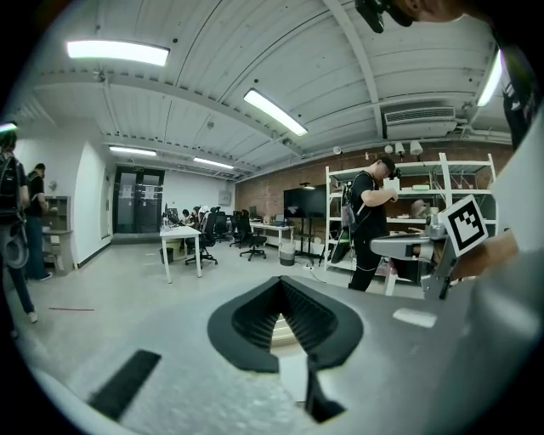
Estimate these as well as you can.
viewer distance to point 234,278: 1.907 m
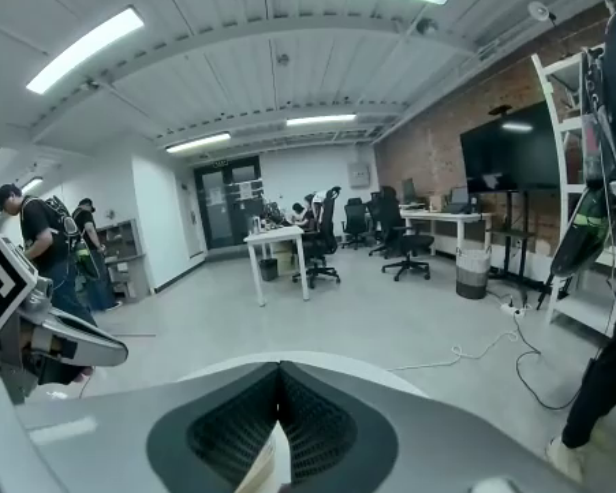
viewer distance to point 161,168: 3.313 m
